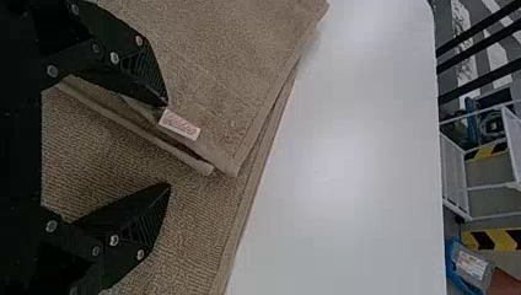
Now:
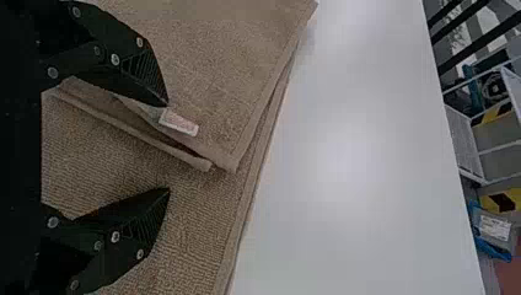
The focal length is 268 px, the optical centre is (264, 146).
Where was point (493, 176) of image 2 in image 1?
[477, 214]
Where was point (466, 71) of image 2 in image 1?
[468, 104]
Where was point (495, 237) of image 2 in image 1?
[470, 274]
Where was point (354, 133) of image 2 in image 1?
[336, 172]
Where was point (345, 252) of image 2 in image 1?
out of view
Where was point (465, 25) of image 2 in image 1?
[474, 58]
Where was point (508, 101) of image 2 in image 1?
[503, 141]
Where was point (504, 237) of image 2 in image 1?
[478, 276]
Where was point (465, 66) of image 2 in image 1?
[467, 99]
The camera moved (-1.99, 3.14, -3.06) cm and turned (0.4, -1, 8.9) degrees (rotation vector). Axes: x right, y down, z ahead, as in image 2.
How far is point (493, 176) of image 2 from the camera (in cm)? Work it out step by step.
In image 1: (477, 214)
Lens distortion: small
With the camera's turn undone = (477, 214) rotated by (-0.4, 1, -8.9) degrees = (493, 182)
Parallax in y = 182 − 176 = 6 px, too small to triangulate
Estimated depth ≈ 177.2 cm
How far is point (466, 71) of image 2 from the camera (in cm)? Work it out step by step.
In image 1: (468, 104)
Lens distortion: small
With the camera's turn undone = (468, 104) rotated by (-0.4, 1, -8.9) degrees = (466, 74)
Parallax in y = 74 − 71 = 3 px, too small to triangulate
Estimated depth ≈ 229.1 cm
